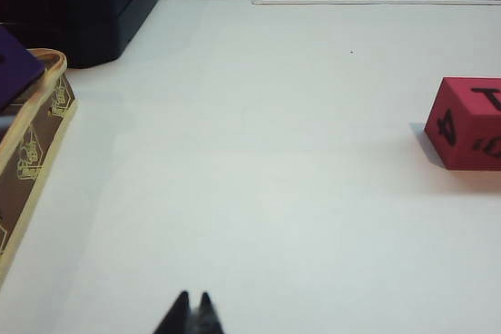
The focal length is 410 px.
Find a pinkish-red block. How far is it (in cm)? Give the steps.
Pixel: (471, 126)
Edges: (470, 78), (470, 169)
Apparent span = 169 - 78 = 91 px
Real span ≈ 6.8 cm
Distance from the camera = focal length · real span / apparent span = 410 · 6.8 / 91 = 30.6 cm
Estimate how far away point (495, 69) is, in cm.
42.8
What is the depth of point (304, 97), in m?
0.384
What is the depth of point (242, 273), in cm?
23.5
